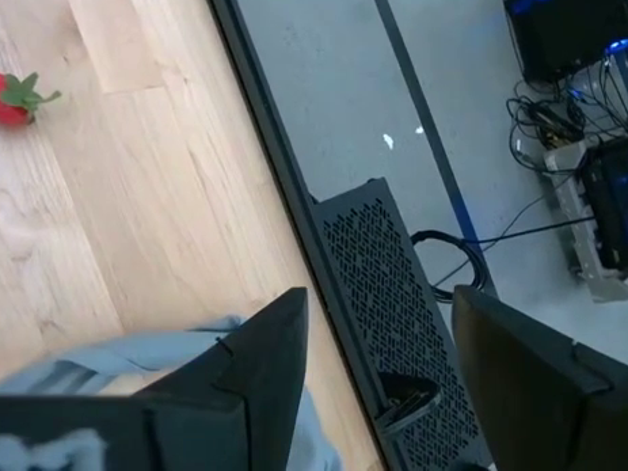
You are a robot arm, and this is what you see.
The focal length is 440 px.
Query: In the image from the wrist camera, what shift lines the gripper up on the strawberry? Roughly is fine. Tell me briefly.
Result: Adjust 9 in left and 1 in up.
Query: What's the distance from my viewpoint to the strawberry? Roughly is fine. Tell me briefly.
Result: Roughly 11 in.
